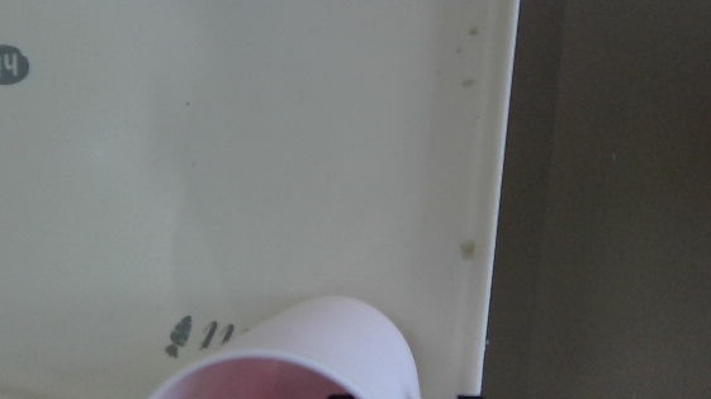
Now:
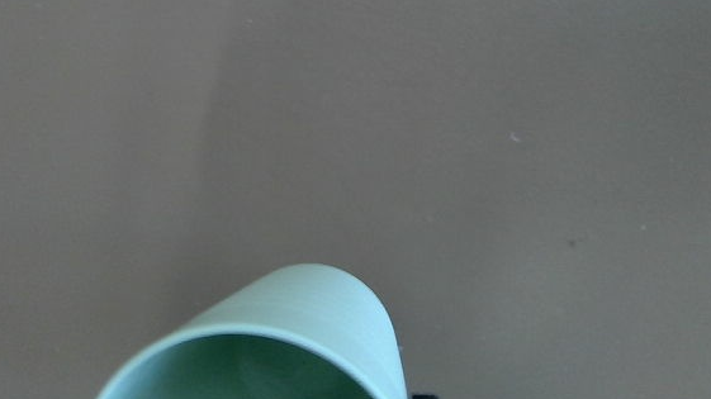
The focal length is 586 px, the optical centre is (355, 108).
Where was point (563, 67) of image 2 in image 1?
out of view
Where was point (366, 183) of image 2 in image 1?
out of view
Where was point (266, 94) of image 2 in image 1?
out of view
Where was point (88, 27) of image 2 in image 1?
out of view
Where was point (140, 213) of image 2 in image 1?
out of view
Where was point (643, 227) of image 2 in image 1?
out of view
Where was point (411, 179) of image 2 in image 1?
out of view
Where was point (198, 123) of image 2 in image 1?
out of view
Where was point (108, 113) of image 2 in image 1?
out of view
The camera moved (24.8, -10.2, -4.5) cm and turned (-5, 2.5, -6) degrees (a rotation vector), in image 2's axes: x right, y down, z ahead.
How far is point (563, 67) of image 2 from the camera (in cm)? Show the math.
Match in image 1: out of view, so can't triangulate
Estimated depth ≈ 21.3 cm
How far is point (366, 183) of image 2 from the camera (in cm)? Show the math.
Match in image 1: out of view, so can't triangulate
Estimated depth ≈ 22.4 cm
